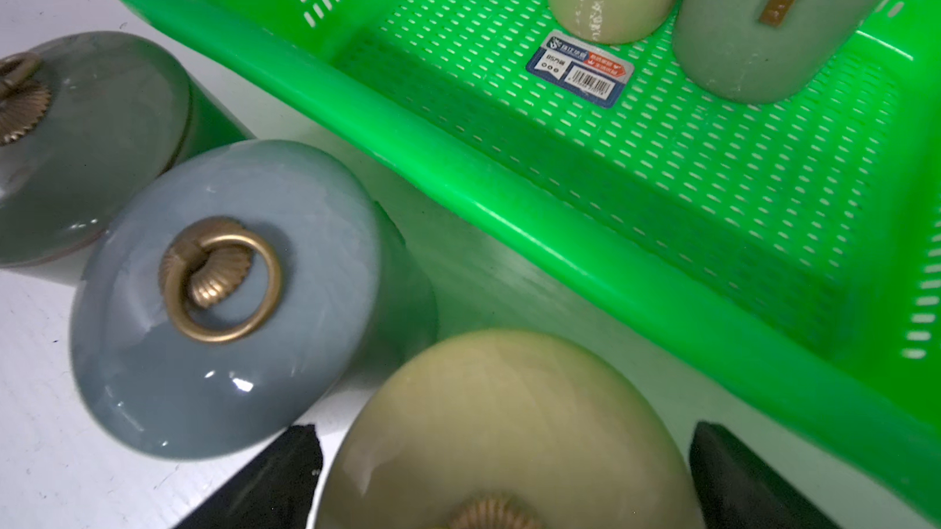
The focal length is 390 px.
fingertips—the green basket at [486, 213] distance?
Right now, the green basket at [486, 213] is 0.052 m from the gripper tips.
